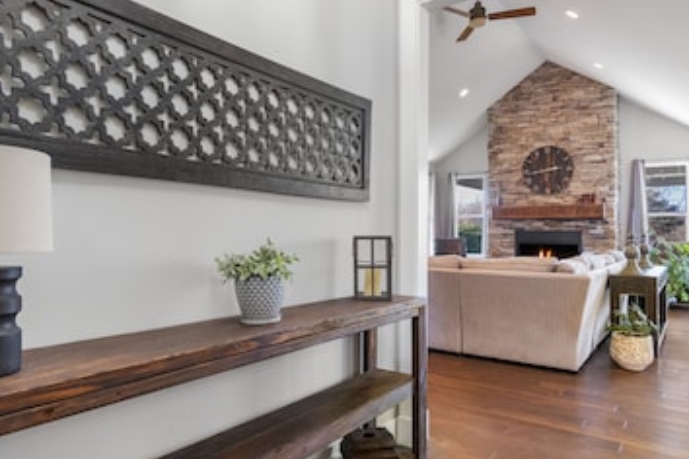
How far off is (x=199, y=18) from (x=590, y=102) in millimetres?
7823

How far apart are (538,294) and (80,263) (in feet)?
11.3

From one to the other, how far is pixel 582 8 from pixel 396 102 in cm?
328

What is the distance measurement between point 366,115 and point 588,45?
4.83m

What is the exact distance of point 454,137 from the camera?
9.09 meters

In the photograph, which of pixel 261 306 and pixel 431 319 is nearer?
pixel 261 306

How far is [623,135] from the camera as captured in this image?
8.30 metres

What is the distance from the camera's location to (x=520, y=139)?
336 inches

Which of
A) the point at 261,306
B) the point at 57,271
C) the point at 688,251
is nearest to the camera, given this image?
the point at 57,271

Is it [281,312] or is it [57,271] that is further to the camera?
[281,312]

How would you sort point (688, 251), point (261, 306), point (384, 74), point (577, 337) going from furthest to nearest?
point (688, 251) → point (577, 337) → point (384, 74) → point (261, 306)

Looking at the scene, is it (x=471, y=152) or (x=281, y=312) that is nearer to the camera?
(x=281, y=312)

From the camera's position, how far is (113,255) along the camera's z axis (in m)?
1.45

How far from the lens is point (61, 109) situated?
1310 mm

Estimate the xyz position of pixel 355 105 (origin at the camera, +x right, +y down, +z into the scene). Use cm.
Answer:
(5, -59, 240)

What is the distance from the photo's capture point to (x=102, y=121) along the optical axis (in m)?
1.40

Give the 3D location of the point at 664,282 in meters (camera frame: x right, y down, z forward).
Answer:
(3.17, 0.53, 5.08)

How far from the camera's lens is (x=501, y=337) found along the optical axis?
4176 mm

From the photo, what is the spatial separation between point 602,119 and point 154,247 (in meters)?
8.10

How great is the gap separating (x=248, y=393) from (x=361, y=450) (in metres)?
0.64

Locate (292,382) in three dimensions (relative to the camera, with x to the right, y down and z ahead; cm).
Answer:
(-22, 64, 208)

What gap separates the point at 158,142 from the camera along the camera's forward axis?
5.06ft

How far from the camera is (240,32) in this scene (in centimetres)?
187
